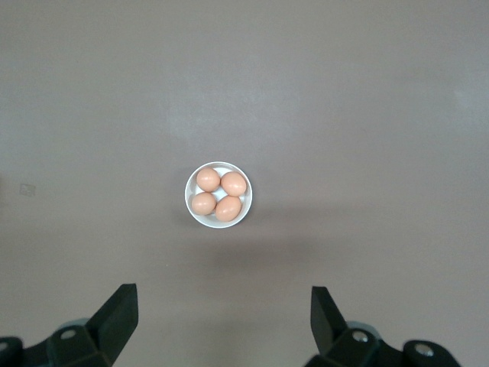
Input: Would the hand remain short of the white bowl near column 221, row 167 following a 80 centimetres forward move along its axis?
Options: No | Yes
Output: No
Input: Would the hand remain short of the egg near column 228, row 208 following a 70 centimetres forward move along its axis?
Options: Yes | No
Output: No
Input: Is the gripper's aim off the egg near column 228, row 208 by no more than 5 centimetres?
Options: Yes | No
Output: Yes
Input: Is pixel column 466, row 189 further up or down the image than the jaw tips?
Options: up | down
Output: up
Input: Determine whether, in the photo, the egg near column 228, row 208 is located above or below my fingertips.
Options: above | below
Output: above
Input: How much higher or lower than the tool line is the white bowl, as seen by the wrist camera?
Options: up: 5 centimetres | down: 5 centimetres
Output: up: 5 centimetres
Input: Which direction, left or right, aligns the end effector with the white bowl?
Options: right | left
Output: left
